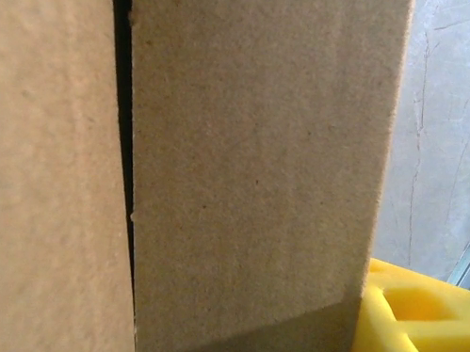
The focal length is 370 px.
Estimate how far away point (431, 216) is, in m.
0.219
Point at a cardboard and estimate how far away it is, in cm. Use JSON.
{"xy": [272, 11], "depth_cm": 5.1}
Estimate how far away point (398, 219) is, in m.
0.219
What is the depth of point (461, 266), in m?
0.226
